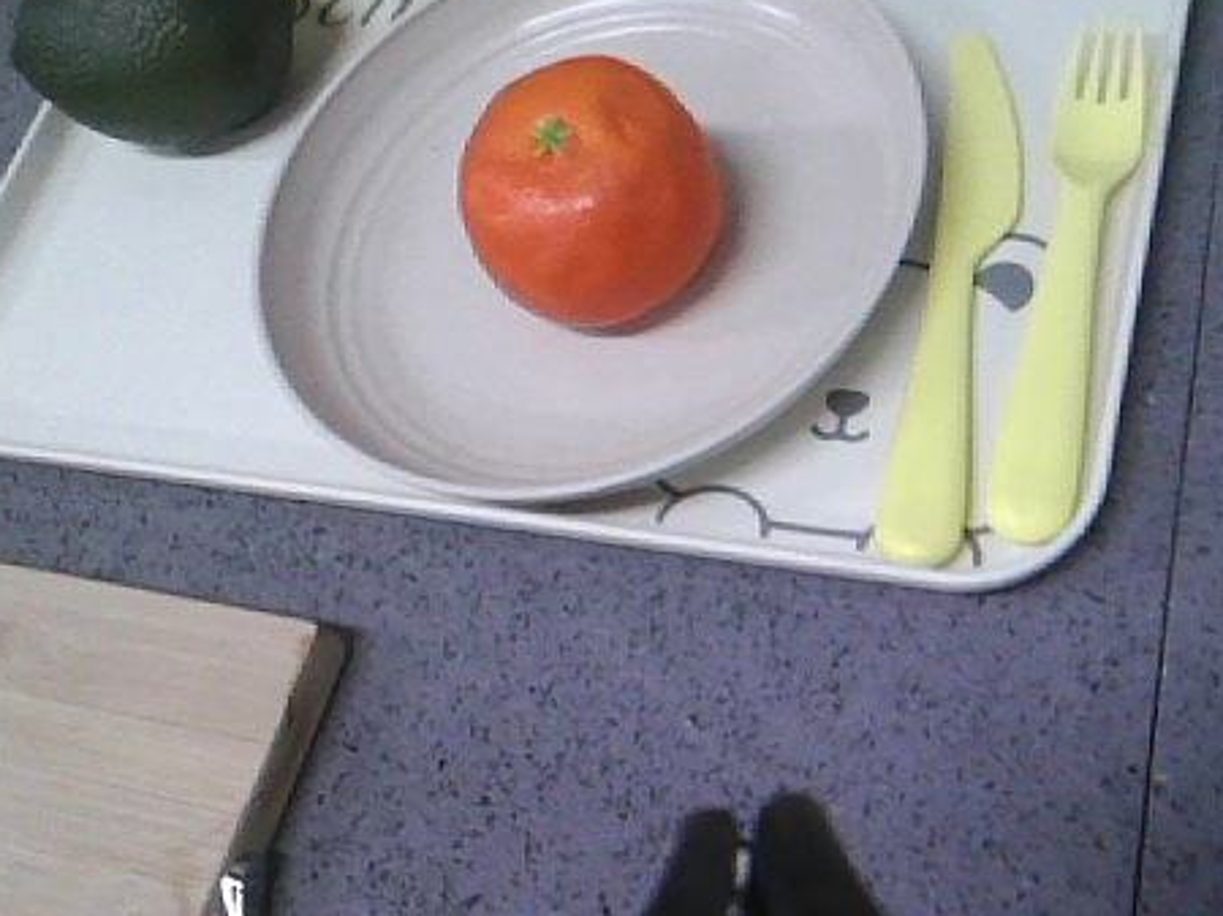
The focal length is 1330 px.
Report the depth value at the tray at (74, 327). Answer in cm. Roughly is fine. 44 centimeters.
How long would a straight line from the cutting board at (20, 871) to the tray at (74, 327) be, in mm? 185 millimeters.
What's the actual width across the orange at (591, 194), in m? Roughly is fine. 0.07 meters.
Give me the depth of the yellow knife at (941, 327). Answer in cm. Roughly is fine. 36 centimeters.
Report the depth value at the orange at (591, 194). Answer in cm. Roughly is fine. 34 centimeters.
